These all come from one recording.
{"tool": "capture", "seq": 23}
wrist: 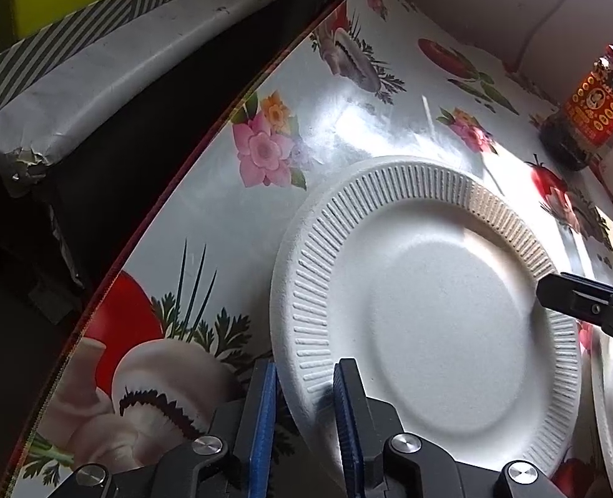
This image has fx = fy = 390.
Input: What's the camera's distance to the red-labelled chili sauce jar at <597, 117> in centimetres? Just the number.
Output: 27.2
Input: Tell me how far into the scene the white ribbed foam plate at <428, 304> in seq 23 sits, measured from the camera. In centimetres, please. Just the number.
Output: 16.4
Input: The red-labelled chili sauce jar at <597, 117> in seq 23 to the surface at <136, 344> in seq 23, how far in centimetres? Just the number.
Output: 40.3
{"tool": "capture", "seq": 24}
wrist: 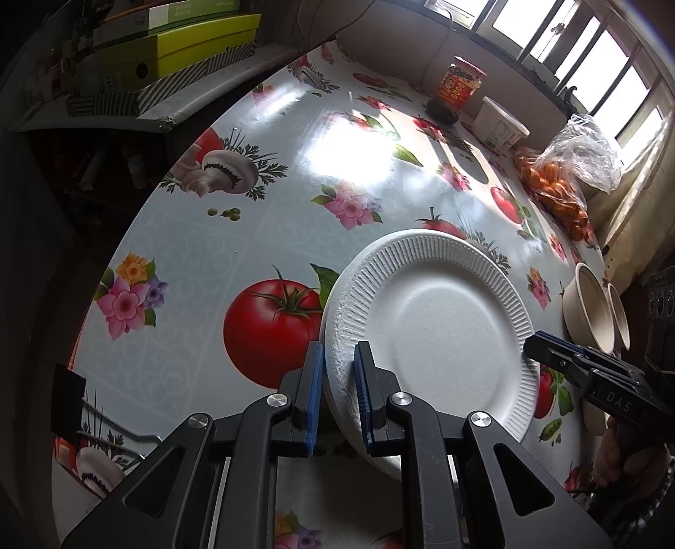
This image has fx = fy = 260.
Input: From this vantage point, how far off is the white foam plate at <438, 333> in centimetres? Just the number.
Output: 15.7
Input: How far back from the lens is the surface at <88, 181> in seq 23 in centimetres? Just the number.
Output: 24.0
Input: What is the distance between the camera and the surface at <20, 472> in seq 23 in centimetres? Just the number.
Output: 8.0
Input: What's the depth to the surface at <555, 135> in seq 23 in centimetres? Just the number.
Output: 31.8
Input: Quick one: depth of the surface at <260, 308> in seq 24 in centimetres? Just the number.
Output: 15.1
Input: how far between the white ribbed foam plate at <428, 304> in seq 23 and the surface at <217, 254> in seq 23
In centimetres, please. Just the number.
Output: 9.4
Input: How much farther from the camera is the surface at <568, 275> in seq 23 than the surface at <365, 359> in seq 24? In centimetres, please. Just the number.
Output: 7.0
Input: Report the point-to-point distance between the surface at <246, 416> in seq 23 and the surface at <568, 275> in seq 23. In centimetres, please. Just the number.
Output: 18.3
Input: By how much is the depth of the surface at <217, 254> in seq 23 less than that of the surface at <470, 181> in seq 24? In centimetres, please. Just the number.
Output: 14.6
